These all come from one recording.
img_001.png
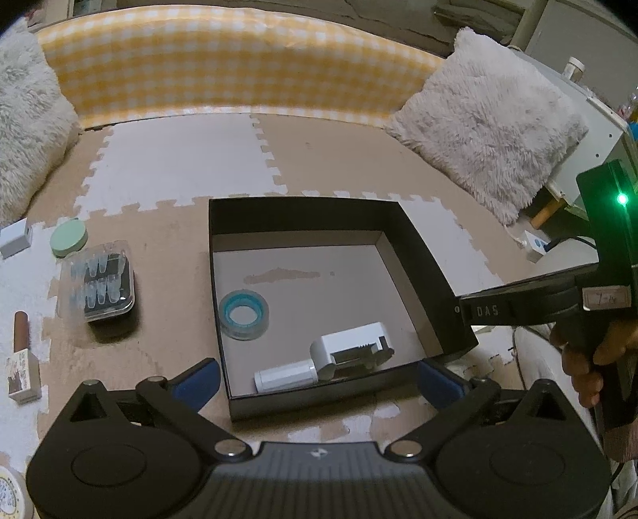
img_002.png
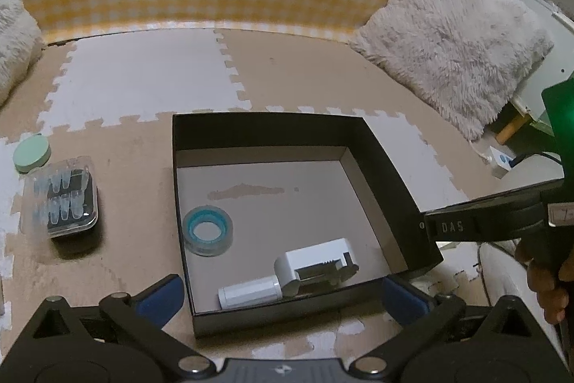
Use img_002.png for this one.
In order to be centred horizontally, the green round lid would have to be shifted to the right.
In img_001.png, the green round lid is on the left.
